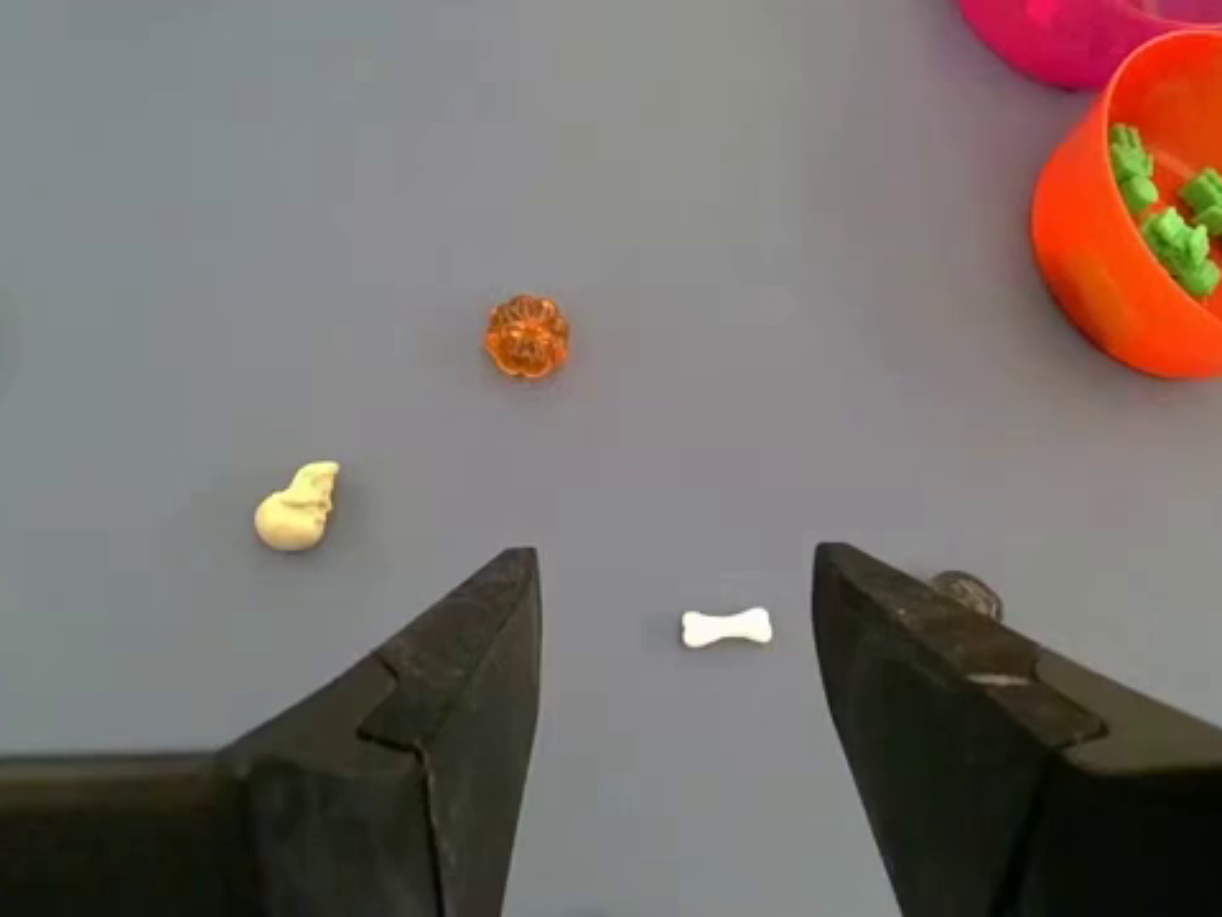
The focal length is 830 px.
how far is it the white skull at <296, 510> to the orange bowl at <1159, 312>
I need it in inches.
10.1 in
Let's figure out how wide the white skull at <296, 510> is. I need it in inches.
0.6 in
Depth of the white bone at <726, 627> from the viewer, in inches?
8.7 in
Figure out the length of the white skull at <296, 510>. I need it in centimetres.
2.1 cm
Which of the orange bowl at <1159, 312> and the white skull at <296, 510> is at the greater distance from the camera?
The orange bowl
